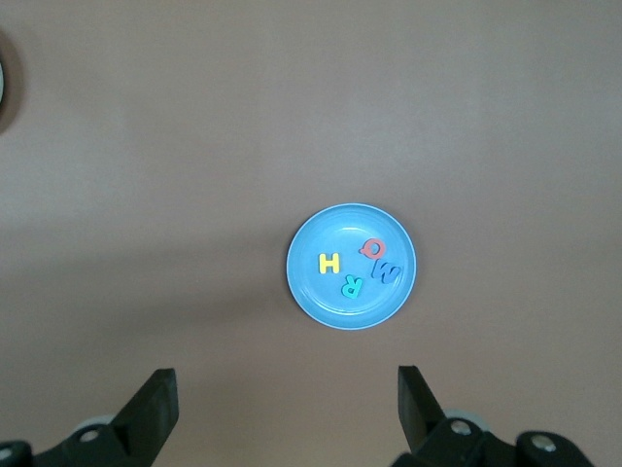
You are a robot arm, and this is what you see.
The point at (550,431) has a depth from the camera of 63.3 centimeters.
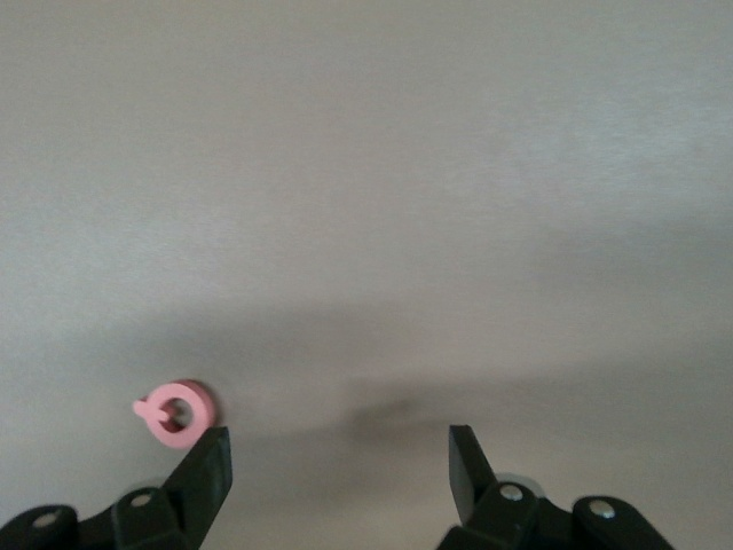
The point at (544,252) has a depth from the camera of 20.3 centimeters.
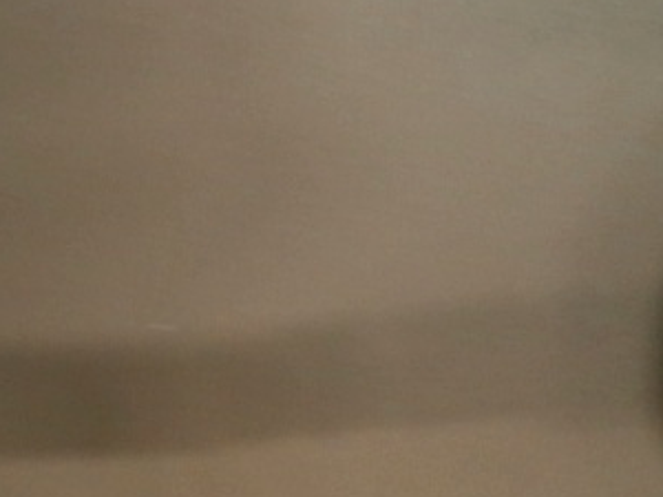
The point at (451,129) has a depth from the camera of 21.9 centimeters.
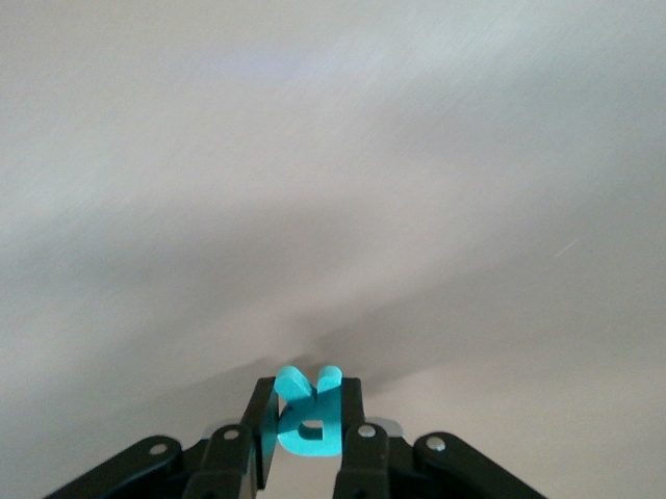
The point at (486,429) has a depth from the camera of 19.8 centimeters.
